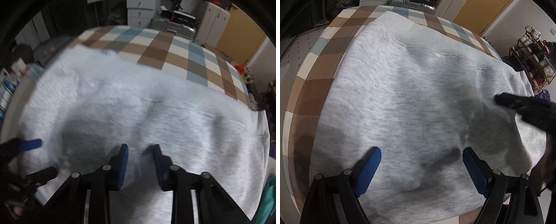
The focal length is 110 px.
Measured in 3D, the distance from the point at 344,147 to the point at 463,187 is 141 millimetres.
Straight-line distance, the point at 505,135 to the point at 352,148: 212 millimetres.
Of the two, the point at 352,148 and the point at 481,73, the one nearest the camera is the point at 352,148.
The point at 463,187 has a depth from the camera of 108 millimetres.
